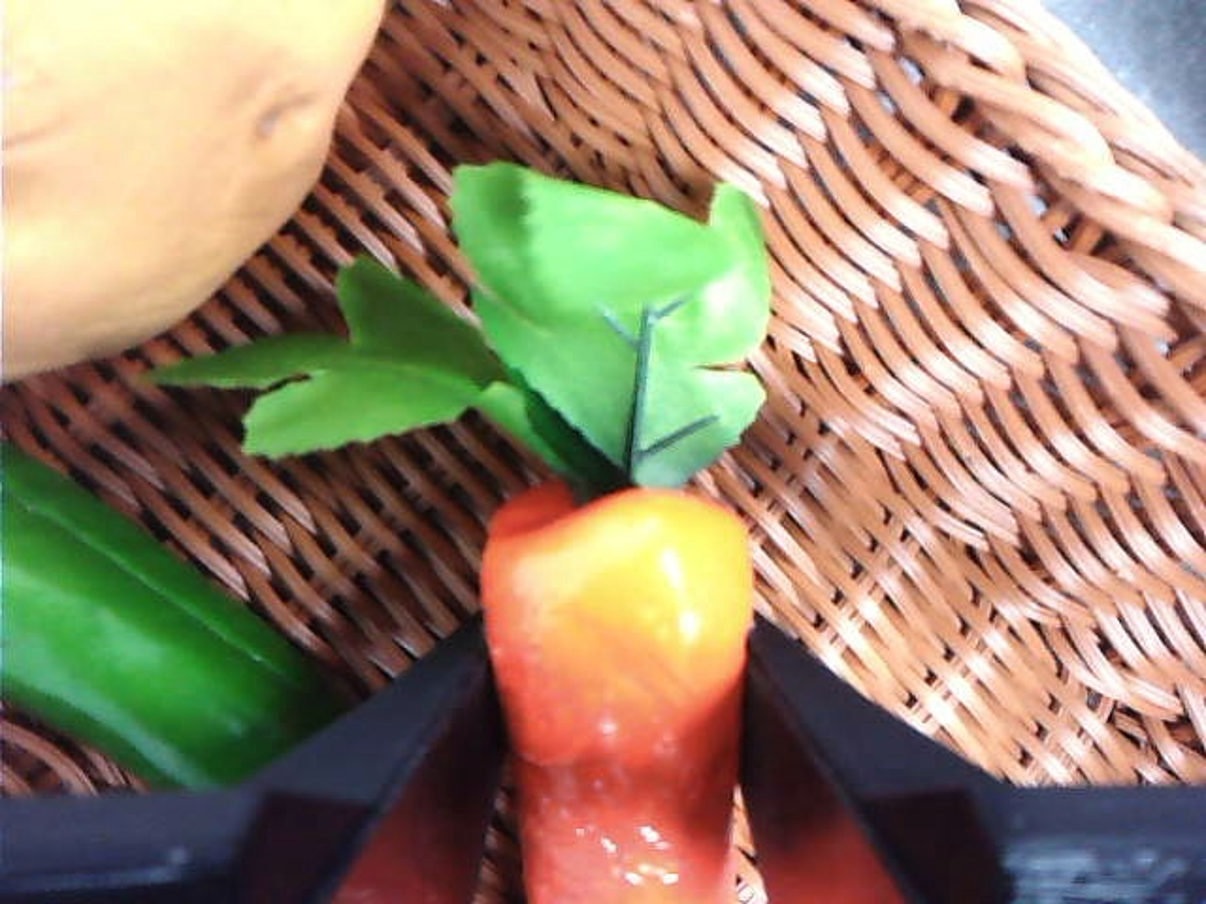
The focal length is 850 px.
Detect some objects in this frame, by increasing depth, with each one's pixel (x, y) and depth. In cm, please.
- yellow toy potato: [151, 147]; 9.8 cm
- brown wicker basket: [971, 479]; 13.8 cm

